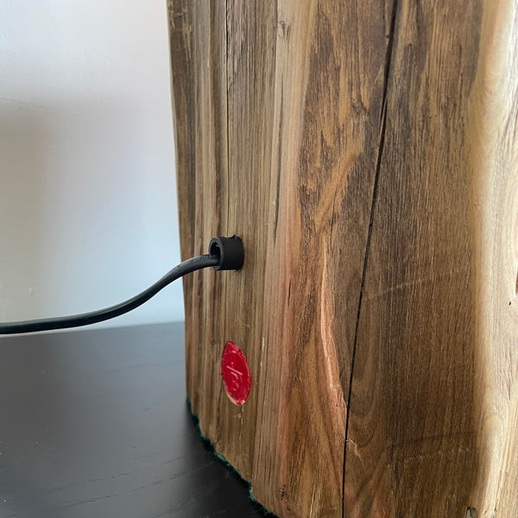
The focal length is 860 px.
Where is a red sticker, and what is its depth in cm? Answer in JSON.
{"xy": [236, 374], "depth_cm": 35.0}
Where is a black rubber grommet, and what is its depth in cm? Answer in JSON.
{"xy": [227, 252], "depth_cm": 33.6}
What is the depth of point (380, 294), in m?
0.293
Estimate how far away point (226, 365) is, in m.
0.357
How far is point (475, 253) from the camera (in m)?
0.271
